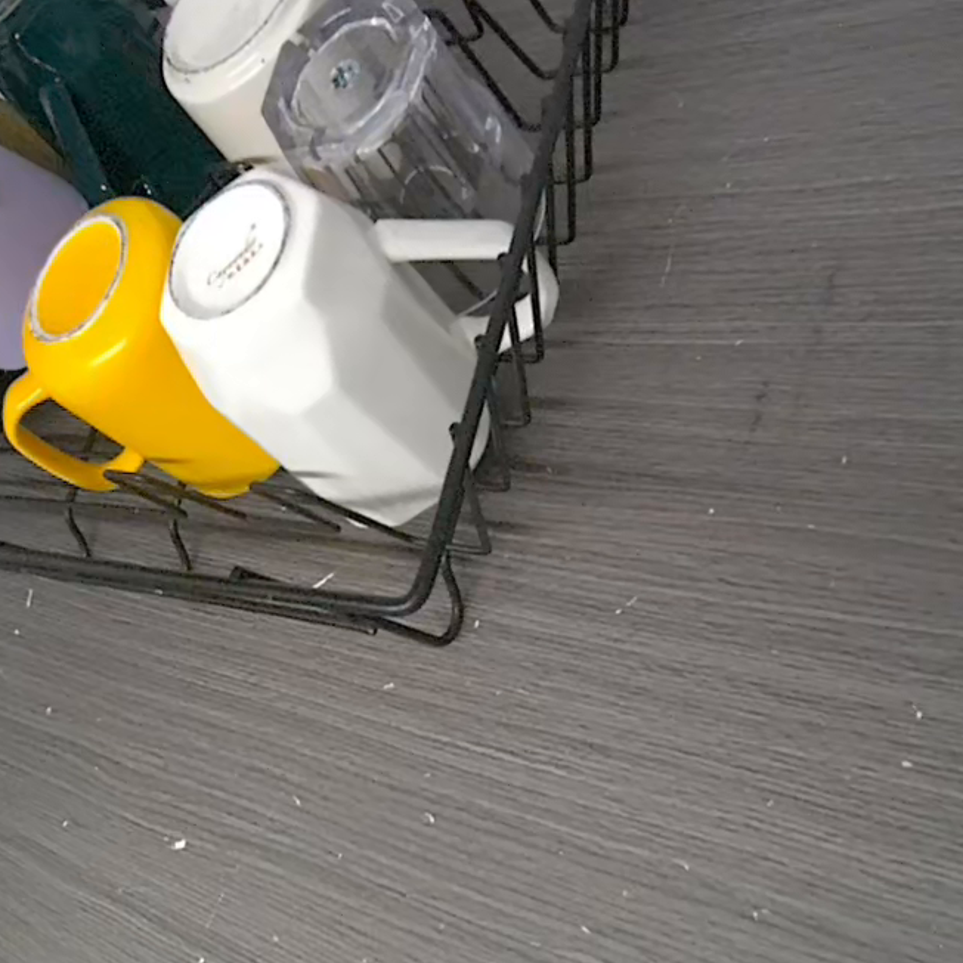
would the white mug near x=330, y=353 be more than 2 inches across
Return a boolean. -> true
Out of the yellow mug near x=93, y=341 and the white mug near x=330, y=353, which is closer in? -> white mug
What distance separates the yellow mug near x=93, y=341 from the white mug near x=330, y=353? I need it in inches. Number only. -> 4.0
